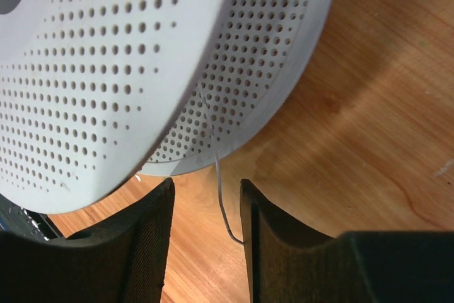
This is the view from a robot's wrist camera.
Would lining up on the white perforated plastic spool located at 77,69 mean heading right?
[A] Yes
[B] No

[B] No

